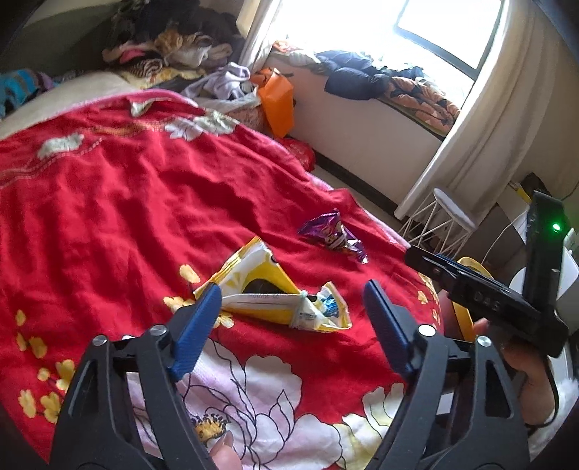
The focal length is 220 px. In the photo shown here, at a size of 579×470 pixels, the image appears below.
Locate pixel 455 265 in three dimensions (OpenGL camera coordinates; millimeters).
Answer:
(127, -27, -134)

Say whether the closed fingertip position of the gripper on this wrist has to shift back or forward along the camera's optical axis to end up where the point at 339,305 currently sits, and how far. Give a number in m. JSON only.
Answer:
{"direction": "forward", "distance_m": 0.036}

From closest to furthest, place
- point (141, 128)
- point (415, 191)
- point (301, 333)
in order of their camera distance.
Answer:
point (301, 333) < point (141, 128) < point (415, 191)

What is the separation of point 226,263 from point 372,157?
1433 mm

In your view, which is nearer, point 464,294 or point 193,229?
point 464,294

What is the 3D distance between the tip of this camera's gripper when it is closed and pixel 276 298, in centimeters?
2.8

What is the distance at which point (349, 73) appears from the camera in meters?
1.113

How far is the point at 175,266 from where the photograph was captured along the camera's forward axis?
6.17 inches

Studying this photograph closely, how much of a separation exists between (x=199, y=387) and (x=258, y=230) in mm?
161

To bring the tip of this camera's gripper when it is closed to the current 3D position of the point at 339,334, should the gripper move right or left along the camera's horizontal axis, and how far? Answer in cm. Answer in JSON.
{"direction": "right", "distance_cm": 4.1}

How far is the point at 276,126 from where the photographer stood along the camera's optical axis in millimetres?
1345

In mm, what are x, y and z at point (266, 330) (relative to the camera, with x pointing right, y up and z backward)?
(-17, -72, -148)

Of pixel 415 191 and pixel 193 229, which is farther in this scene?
pixel 415 191

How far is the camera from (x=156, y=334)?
65 millimetres

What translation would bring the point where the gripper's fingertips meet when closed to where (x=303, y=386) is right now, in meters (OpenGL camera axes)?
(0.010, -0.077, -0.001)

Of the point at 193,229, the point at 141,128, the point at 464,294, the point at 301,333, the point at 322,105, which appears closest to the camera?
the point at 464,294

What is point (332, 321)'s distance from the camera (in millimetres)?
158

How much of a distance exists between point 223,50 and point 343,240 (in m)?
1.710

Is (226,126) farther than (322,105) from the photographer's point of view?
No

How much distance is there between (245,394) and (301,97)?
5.462ft

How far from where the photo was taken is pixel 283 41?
1312mm

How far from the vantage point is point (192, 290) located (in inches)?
5.94

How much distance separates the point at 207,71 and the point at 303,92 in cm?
71.5

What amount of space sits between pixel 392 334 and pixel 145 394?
0.090 m

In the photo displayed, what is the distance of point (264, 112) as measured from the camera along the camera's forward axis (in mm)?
1237

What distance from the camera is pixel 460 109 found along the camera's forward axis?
0.904 meters

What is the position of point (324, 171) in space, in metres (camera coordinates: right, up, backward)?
(0.251, 0.422, -1.561)
